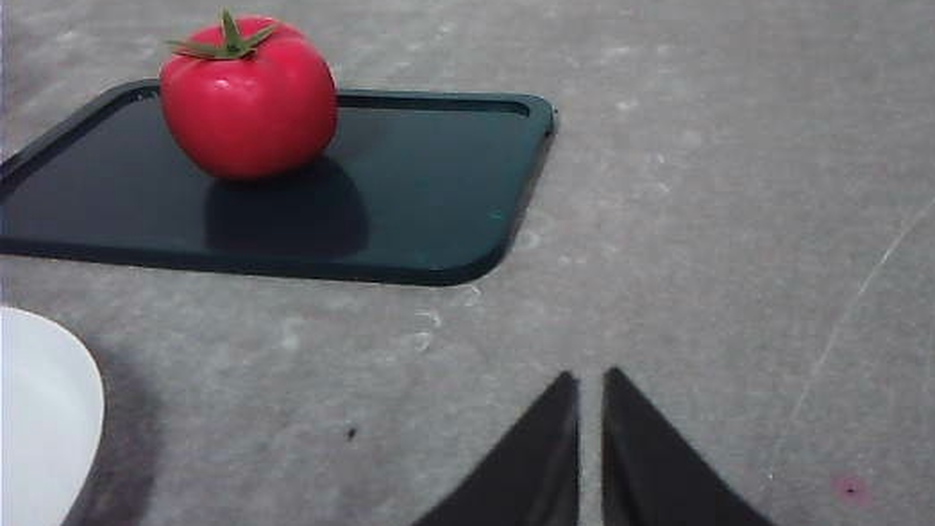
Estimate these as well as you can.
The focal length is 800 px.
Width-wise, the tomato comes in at 8 cm.
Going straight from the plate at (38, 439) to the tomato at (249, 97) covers 16 cm.
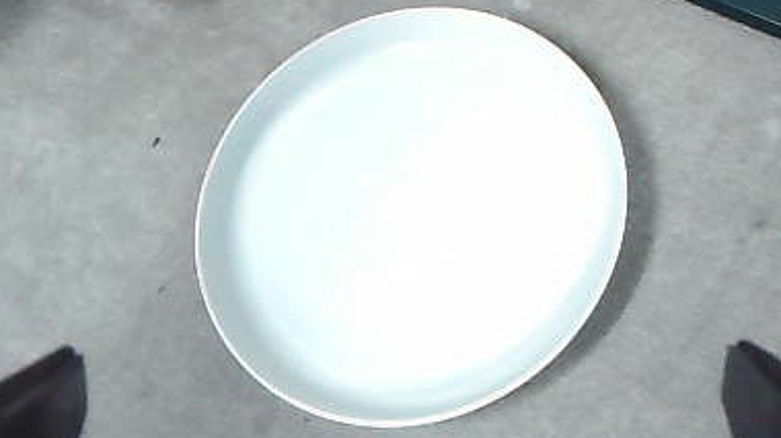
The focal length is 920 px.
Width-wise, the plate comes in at 19 cm.
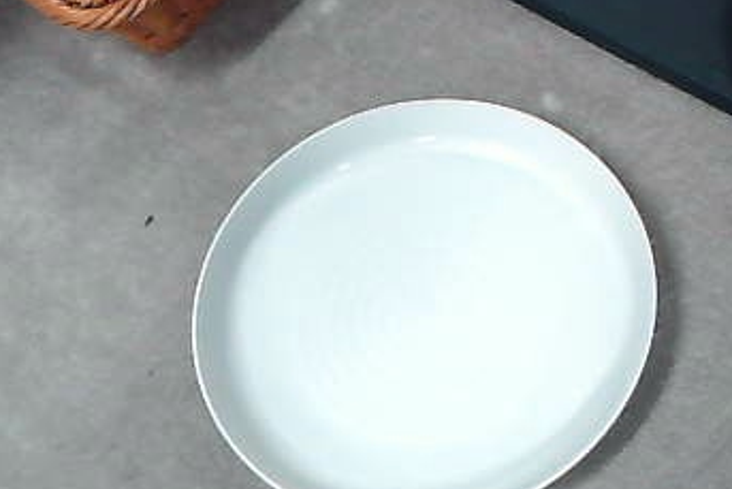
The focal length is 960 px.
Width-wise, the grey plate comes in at 18 cm.
